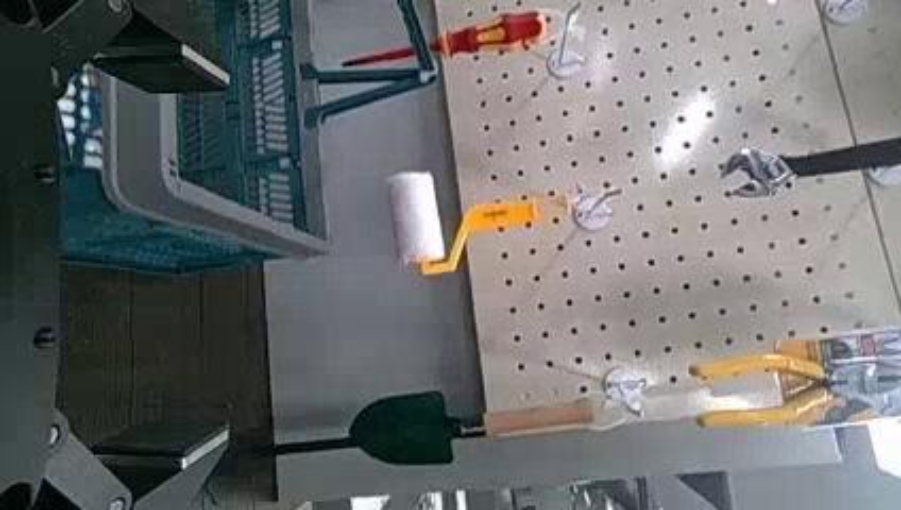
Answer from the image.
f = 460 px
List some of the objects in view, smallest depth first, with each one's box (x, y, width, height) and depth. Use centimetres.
- yellow pliers: [688, 353, 145, 74], 35.2 cm
- paint roller: [387, 172, 185, 104], 39.3 cm
- red screwdriver: [342, 11, 206, 55], 42.8 cm
- white pegboard hook: [604, 368, 44, 48], 44.9 cm
- white pegboard: [444, 0, 455, 408], 45.7 cm
- white pegboard hook: [574, 187, 49, 45], 47.5 cm
- white pegboard hook: [546, 2, 40, 77], 50.3 cm

